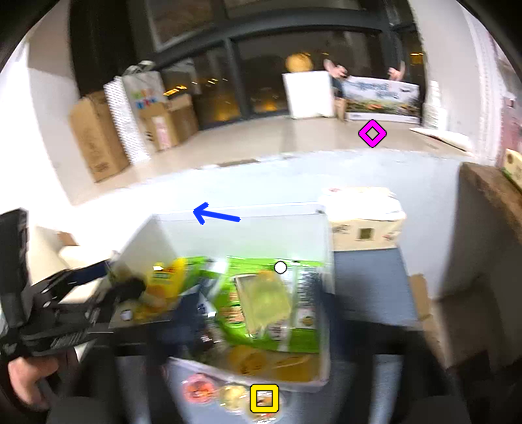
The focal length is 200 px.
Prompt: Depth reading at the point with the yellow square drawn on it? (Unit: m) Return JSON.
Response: {"estimate_m": 0.154}

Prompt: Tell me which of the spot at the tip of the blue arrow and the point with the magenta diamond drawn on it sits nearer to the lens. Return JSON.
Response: {"estimate": "spot at the tip of the blue arrow"}

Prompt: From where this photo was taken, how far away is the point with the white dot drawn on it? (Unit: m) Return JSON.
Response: {"estimate_m": 0.307}

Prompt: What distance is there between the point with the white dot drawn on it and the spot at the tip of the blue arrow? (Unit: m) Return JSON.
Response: {"estimate_m": 0.157}

